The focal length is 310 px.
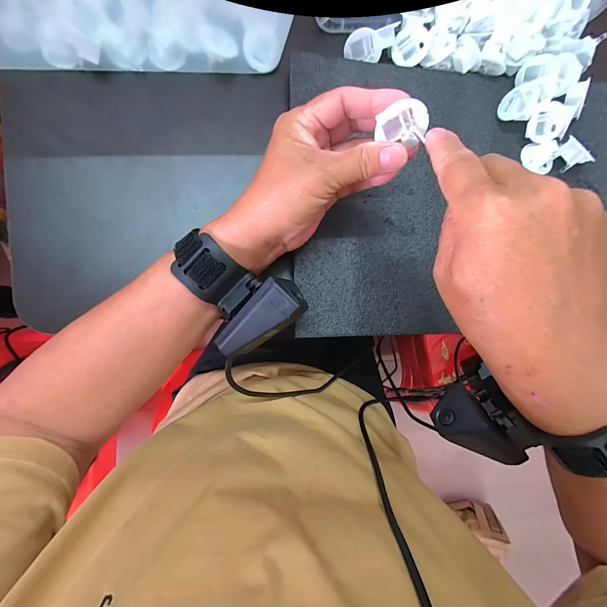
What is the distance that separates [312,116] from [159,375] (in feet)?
0.703

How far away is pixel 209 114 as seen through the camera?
0.916ft

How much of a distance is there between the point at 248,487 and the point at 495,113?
0.396 meters

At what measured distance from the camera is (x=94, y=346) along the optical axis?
0.204 metres

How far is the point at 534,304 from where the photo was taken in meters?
0.139

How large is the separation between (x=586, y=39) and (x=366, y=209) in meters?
0.288

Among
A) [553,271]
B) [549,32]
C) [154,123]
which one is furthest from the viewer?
[549,32]

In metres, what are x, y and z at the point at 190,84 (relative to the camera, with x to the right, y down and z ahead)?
(-0.102, -0.198, 0.277)

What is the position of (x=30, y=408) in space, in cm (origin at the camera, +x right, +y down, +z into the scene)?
(-17.2, 6.6, 19.3)

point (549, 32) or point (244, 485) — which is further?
point (549, 32)

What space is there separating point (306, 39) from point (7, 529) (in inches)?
16.53

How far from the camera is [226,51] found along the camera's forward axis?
263 millimetres

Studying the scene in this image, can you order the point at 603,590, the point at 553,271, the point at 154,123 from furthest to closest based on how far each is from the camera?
the point at 154,123, the point at 603,590, the point at 553,271

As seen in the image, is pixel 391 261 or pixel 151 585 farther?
pixel 391 261

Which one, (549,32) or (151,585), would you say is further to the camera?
(549,32)

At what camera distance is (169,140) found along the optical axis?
271mm

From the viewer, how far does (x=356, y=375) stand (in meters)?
0.437

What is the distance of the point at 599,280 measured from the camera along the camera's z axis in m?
0.141

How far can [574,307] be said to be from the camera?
13.8 centimetres

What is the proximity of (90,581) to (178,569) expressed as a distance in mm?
38

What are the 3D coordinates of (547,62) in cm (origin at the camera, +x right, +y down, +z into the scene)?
(22.4, -22.2, 28.1)

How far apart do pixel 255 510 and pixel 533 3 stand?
0.466 m

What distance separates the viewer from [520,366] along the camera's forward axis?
0.488ft
